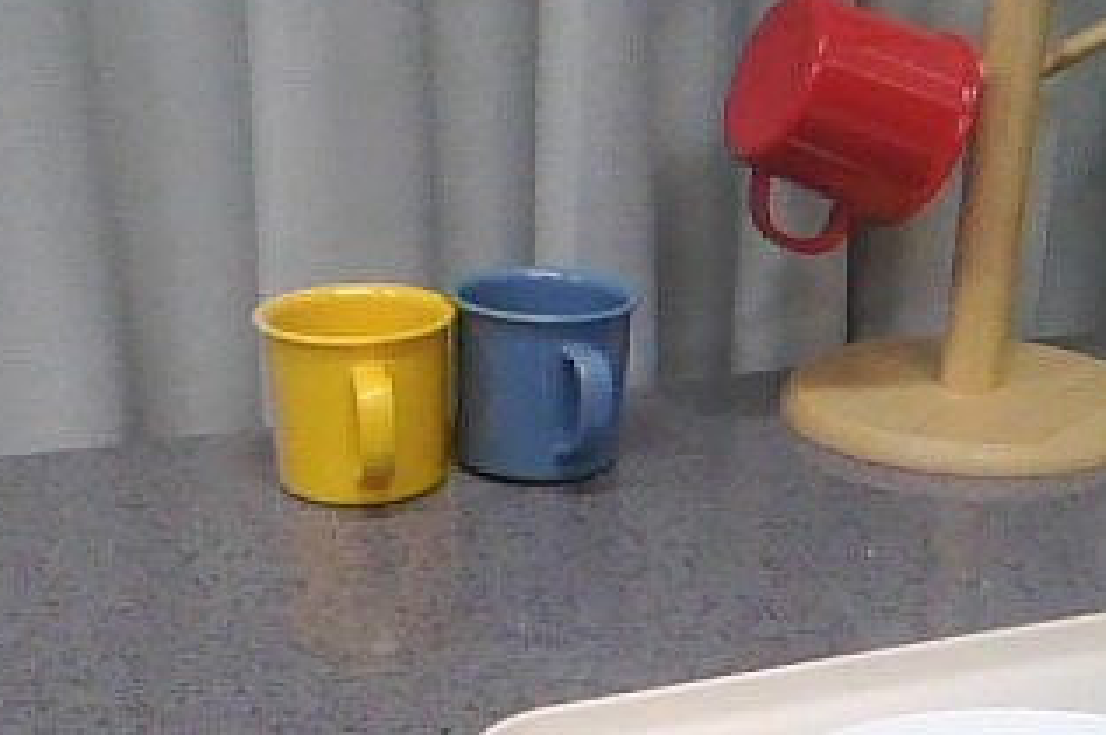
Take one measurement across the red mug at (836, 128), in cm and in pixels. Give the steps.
Real size ≈ 8.9 cm
Opposite edges: (729, 94), (952, 166)
Size in pixels = √((952 − 729)² + (166 − 94)²) = 234 px
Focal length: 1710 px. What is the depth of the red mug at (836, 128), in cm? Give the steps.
Distance from the camera = focal length × real size / size in pixels = 1710 × 8.9 / 234 = 65.0 cm
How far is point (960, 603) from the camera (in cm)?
56.0
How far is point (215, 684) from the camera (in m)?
0.517
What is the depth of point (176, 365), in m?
0.716
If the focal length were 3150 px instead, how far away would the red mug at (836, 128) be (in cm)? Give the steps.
Distance from the camera = focal length × real size / size in pixels = 3150 × 8.9 / 234 = 119.8 cm
